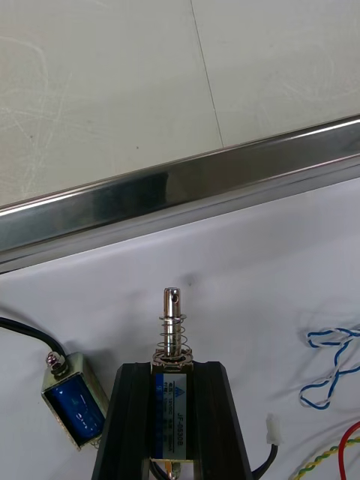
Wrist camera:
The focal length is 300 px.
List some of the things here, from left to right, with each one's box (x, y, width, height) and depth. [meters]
1. blue solenoid: [41, 352, 67, 97], 0.104 m
2. blue white twisted wire: [299, 327, 61, 83], 0.136 m

